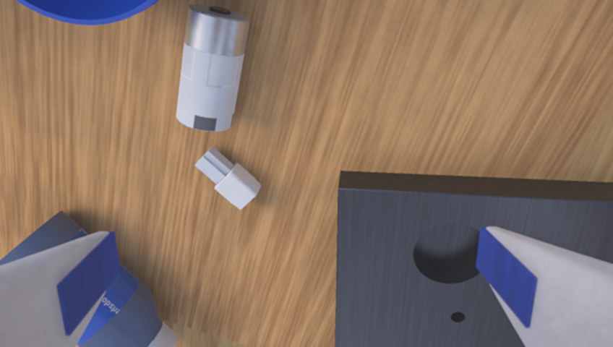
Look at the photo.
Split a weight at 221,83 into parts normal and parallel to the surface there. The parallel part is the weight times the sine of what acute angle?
39°.
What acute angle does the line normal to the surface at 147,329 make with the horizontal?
16°.
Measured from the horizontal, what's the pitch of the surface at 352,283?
0°.
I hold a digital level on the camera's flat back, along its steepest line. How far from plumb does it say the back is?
63°.
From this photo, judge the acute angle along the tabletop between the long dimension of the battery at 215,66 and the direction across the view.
76°.
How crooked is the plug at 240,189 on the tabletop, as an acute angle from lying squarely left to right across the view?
44°.
